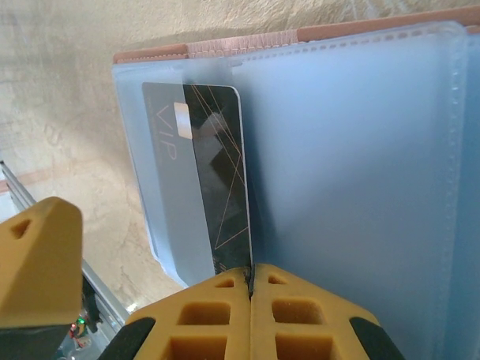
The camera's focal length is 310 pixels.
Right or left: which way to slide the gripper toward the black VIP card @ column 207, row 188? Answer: left
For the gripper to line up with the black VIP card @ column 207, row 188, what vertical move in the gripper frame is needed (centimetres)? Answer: up: 2.3 centimeters
